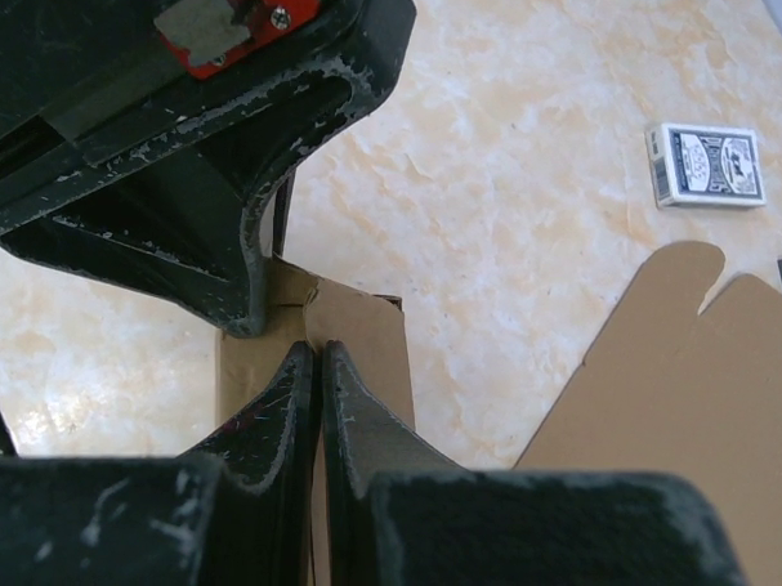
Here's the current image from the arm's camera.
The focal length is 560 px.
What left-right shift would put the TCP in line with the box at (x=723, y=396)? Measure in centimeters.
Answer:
30 right
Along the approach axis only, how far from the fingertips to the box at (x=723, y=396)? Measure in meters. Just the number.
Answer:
0.12
